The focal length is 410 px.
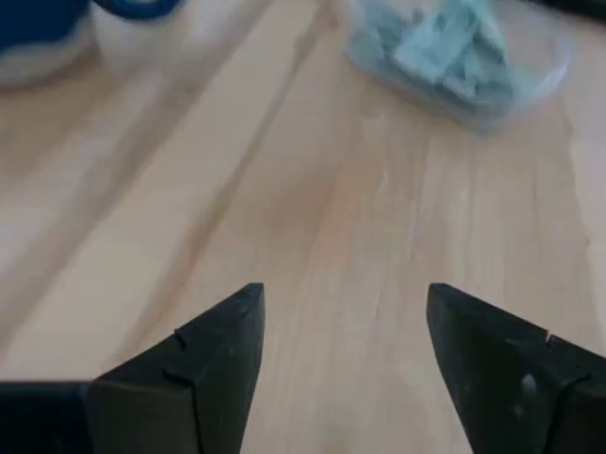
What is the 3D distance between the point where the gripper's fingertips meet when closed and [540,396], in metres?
0.054

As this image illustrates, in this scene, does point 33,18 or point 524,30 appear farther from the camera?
point 524,30

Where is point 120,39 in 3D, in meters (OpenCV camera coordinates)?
(-0.119, -0.122, 0.267)

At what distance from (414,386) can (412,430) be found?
1.6 cm

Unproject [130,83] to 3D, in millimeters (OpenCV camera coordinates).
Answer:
(-102, -85, 242)

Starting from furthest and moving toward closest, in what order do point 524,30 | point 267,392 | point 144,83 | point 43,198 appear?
point 524,30
point 144,83
point 43,198
point 267,392

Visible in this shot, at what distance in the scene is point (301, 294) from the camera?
0.176 m

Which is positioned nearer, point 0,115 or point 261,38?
point 0,115

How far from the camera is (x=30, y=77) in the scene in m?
0.222

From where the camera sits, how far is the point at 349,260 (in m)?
0.190

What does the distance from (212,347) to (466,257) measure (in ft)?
0.538

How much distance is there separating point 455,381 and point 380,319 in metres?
0.085

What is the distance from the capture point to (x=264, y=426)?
14.3cm

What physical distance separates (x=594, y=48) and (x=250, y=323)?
43.1cm

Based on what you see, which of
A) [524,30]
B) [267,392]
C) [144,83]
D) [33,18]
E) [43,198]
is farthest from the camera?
[524,30]

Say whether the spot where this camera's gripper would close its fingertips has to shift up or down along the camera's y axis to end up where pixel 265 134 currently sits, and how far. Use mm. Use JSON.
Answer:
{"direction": "up", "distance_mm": 72}

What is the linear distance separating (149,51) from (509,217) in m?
0.242

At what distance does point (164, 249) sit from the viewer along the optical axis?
0.589 ft

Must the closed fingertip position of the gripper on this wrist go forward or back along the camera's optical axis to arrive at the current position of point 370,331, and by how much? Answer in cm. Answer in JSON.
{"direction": "forward", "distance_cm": 6.2}

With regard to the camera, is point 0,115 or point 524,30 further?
point 524,30

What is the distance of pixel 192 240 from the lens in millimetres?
184

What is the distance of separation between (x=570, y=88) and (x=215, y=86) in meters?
0.271

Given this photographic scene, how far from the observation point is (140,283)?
16.8 cm

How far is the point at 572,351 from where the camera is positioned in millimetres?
67

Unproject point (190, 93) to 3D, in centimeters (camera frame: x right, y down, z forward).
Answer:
(-6.7, -7.9, 24.4)

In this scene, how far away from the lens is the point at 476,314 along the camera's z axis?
0.084m

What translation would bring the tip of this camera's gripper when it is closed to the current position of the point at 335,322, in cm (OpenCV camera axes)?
(0.2, 2.1, 6.2)
